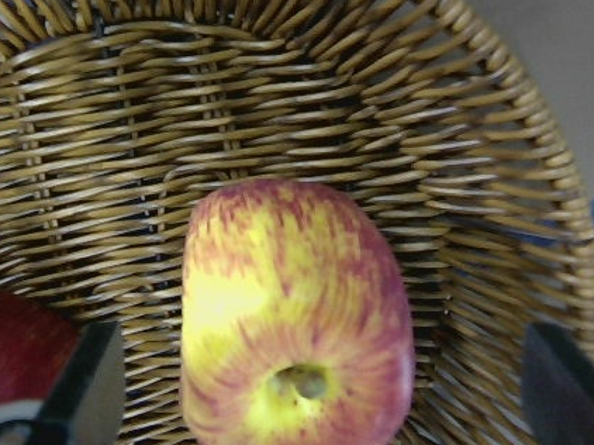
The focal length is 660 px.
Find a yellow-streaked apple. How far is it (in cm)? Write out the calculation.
Location: (299, 355)
Opposite edges: (183, 321), (410, 321)
Size in pixels = 410 - 183 = 227 px
Physical size ~ 5.8 cm
Depth = focal length * physical size / size in pixels = 660 * 5.8 / 227 = 16.9 cm
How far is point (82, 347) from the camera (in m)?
0.128
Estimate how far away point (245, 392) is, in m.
0.162
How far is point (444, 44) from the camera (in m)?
0.178
